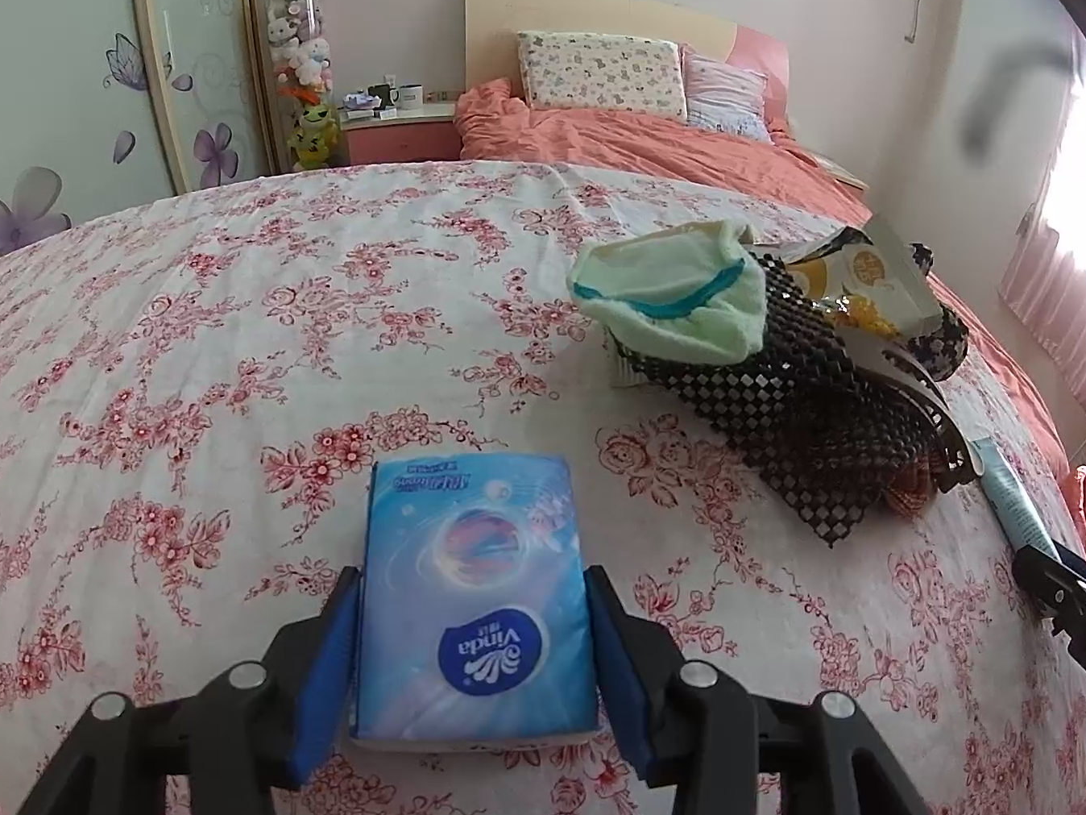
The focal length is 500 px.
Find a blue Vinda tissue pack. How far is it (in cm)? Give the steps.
Pixel: (472, 626)
Edges: (362, 606), (585, 596)
Size in pixels = sqrt((585 - 362)^2 + (606 - 596)^2) = 223 px
True size ≈ 4.9 cm
Depth = focal length * true size / size in pixels = 500 * 4.9 / 223 = 11.0 cm
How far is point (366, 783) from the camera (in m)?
0.096
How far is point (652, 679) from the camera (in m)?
0.076
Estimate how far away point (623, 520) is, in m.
0.142
